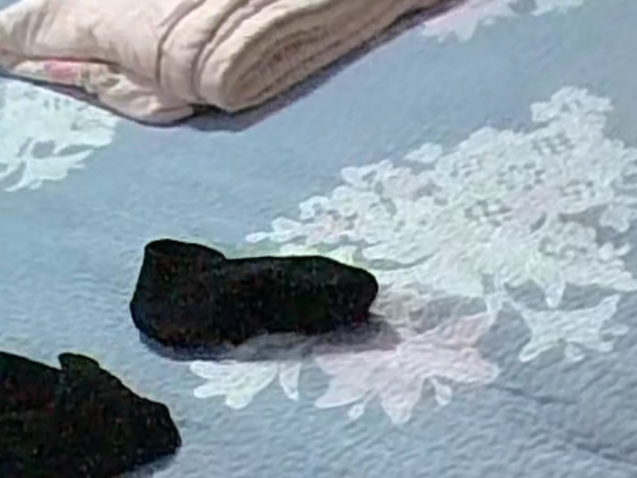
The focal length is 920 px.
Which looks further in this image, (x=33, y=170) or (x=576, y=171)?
(x=33, y=170)

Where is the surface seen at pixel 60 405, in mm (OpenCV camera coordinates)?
(-147, 94, 510)

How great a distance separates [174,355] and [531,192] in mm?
276

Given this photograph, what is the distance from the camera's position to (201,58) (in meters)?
0.780

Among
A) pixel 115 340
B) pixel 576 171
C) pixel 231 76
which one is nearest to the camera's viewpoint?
pixel 115 340

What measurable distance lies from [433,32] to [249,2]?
0.206 m

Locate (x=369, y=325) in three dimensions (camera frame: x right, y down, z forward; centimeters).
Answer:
(3.2, 5.4, 57.6)

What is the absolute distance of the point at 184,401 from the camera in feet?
1.782

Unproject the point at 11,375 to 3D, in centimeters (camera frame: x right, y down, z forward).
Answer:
(-17.8, 7.9, 52.0)

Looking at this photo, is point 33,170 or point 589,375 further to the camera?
point 33,170

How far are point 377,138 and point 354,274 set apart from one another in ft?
0.656

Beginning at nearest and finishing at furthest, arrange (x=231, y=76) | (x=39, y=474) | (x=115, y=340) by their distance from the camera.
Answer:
(x=39, y=474) < (x=115, y=340) < (x=231, y=76)

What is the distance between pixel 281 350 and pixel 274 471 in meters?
0.101

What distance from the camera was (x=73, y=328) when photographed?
0.620 metres

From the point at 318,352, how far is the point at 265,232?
0.131 m

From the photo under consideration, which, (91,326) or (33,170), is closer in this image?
(91,326)

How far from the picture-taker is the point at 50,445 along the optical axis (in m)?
0.502

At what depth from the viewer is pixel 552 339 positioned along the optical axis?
1.733 feet

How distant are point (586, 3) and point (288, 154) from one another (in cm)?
36.4

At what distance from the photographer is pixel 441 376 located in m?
0.536

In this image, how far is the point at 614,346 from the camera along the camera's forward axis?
0.527m

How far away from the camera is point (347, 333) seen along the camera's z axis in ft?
1.882

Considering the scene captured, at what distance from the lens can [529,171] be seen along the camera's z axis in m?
0.684
